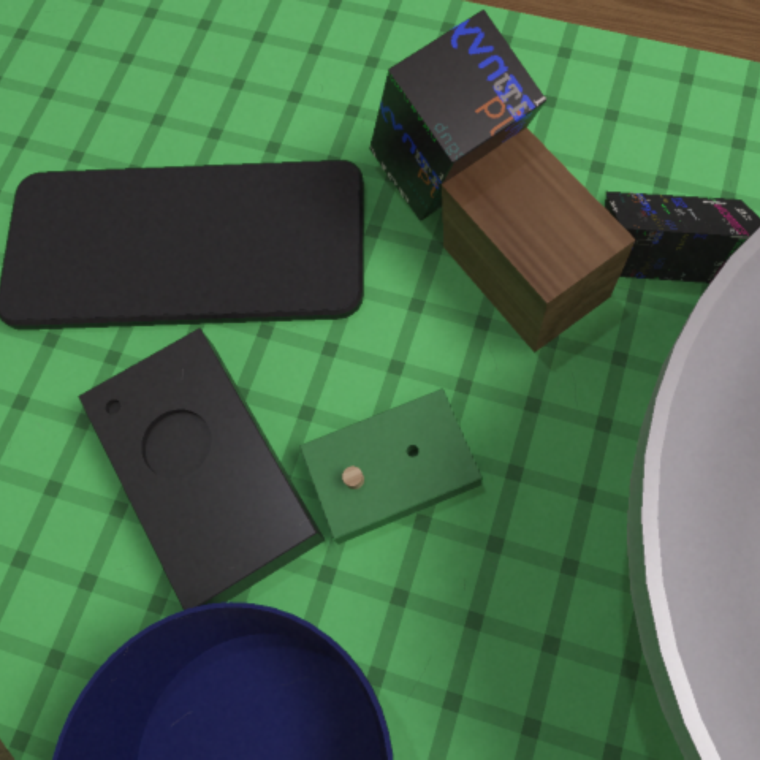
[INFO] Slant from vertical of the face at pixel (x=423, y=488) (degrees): 90
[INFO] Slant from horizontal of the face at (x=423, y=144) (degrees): 90
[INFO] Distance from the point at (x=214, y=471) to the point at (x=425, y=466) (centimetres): 8.0
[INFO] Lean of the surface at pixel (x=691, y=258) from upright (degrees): 0
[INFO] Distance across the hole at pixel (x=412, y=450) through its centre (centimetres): 0.5
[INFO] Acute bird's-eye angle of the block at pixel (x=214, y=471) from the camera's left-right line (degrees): 59
